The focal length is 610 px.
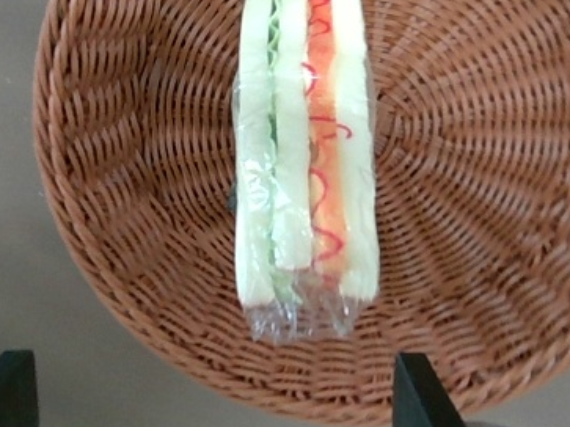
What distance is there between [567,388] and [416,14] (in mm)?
234

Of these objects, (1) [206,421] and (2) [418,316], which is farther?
(1) [206,421]

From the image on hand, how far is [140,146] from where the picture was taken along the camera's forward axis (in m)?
0.314

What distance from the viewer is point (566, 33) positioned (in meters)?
0.283

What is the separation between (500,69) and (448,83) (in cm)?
2.4

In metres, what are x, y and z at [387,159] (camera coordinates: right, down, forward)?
(0.051, -0.028, 0.308)

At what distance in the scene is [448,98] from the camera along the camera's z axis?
29.3 cm

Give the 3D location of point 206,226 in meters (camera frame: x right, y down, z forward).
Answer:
(-0.042, 0.007, 0.328)

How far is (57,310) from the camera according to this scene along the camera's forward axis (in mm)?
366

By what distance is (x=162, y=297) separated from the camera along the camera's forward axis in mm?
314

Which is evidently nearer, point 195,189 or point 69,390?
point 195,189

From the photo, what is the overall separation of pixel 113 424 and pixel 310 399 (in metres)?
0.148

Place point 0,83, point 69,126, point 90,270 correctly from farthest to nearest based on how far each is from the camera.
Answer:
point 0,83
point 90,270
point 69,126

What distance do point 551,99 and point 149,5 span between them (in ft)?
0.647

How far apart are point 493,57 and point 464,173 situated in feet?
0.195

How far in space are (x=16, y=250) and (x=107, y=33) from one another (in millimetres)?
153

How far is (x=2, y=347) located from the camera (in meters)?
0.378

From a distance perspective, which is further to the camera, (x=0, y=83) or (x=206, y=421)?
(x=206, y=421)

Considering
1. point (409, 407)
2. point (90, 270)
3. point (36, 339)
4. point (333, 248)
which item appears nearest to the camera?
point (409, 407)

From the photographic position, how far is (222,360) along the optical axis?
31.6 cm

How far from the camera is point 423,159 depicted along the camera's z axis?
1.011 feet

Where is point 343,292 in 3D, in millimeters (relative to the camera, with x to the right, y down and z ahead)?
(19, 26, 207)

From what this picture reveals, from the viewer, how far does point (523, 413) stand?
1.218ft
